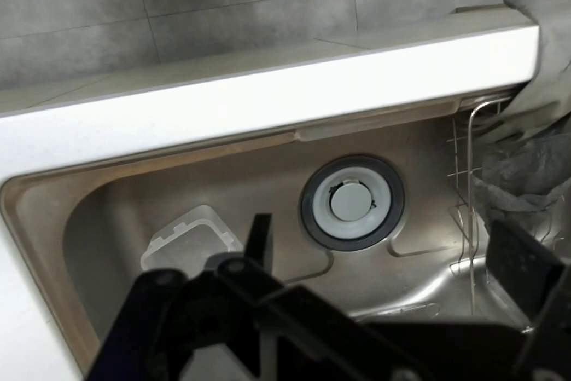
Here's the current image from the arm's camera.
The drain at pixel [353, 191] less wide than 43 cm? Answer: Yes
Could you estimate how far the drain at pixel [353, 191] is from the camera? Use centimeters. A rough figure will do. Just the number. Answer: 72
